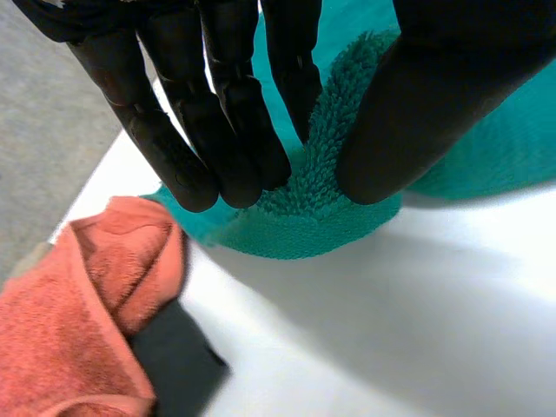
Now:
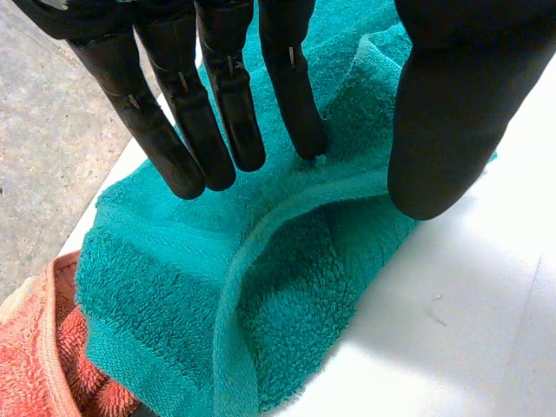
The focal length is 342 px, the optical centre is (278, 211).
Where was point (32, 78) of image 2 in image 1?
[29, 73]
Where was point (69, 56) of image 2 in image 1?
[63, 55]
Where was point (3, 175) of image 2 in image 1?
[2, 162]
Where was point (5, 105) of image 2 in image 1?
[4, 97]
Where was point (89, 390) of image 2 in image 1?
[114, 305]
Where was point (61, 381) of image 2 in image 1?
[95, 295]
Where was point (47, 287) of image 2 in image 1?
[70, 239]
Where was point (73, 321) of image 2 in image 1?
[97, 259]
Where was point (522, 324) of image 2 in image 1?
[405, 227]
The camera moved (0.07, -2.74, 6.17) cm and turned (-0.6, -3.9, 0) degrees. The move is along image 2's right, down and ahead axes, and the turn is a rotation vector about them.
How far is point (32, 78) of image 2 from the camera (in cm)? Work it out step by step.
Match in image 1: (29, 73)
Lens distortion: small
Corrected for the turn = (29, 73) rotated by (0.6, 3.9, 0) degrees = (62, 75)
Shift in x = 62 - 32 = 30 px
Pixels from centre = 62 - 278 = -216 px
Depth = (focal length * move right - pixels from centre * move ahead) / shift = (342 * 0.07 - (-216) * 6.17) / 30 = (23.94 - (-1332.72)) / 30 = 1356.66 / 30 = 45.2 cm
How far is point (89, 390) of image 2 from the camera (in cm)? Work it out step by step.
Match in image 1: (114, 305)
Lens distortion: small
Corrected for the turn = (114, 305) rotated by (0.6, 3.9, 0) degrees = (142, 298)
Shift in y = 298 - 390 = -92 px
Pixels from centre = 298 - 211 = 87 px
Depth = (focal length * move down - pixels from centre * move ahead) / shift = (342 * (-2.74) - 87 * 6.17) / (-92) = (-937.08 - 536.79) / (-92) = -1473.87 / (-92) = 16.0 cm
